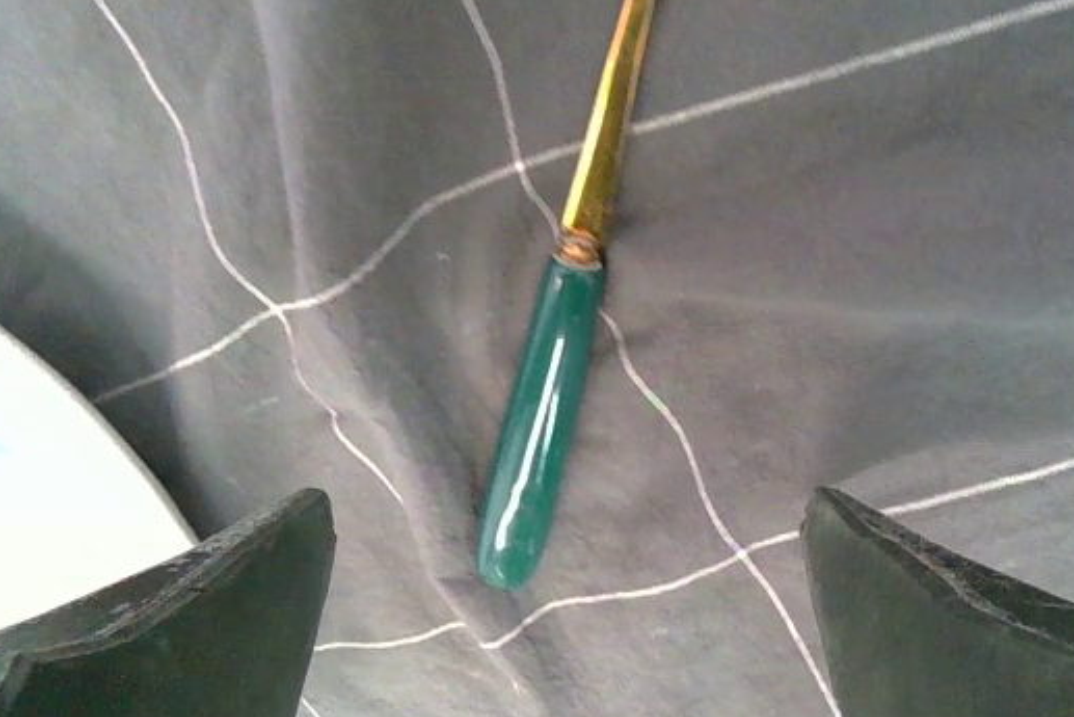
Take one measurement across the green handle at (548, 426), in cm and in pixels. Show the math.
Physical size ≈ 1.4 cm
Opposite edges: (506, 416), (573, 432)
Size in the image = √((573 - 506)² + (432 - 416)²) = 69 px
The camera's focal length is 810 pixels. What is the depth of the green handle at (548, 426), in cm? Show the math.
Distance from the camera = focal length × physical size / size in the image = 810 × 1.4 / 69 = 16.4 cm
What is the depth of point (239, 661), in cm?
10.6
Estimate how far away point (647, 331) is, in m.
0.155
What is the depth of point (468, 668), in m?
0.225
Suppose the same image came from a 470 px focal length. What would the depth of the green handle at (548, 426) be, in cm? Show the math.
Distance from the camera = focal length × physical size / size in the image = 470 × 1.4 / 69 = 9.5 cm
